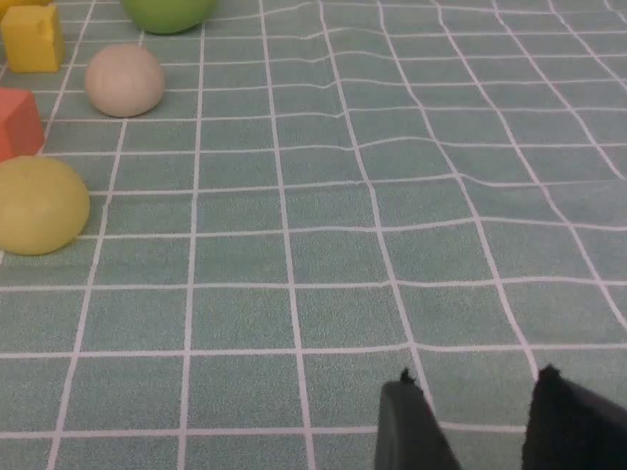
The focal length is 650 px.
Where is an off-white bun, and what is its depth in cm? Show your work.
Location: (125, 79)
Edges: (85, 80), (164, 80)
Size in pixels = 164 − 85 = 79 px
Real size ≈ 5.1 cm
Distance from the camera = focal length × real size ÷ size in pixels = 650 × 5.1 ÷ 79 = 42.0 cm
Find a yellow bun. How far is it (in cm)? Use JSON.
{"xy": [32, 205], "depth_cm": 31.6}
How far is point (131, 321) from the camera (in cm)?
29.3
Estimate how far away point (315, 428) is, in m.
0.25
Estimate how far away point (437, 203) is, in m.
0.34
